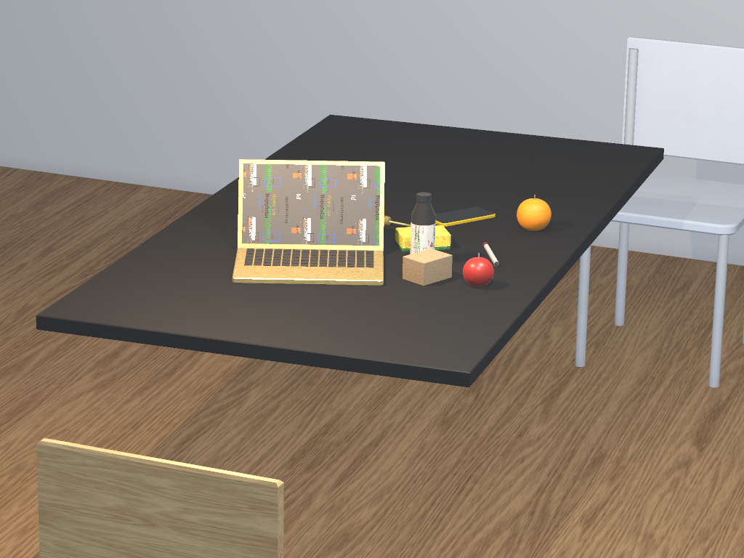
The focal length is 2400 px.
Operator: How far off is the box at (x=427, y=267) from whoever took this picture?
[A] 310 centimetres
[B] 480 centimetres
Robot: [B] 480 centimetres
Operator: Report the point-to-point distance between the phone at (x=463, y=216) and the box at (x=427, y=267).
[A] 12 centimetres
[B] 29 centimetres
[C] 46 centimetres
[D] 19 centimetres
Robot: [C] 46 centimetres
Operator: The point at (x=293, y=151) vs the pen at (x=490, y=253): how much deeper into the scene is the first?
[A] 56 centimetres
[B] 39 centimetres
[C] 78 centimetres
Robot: [C] 78 centimetres
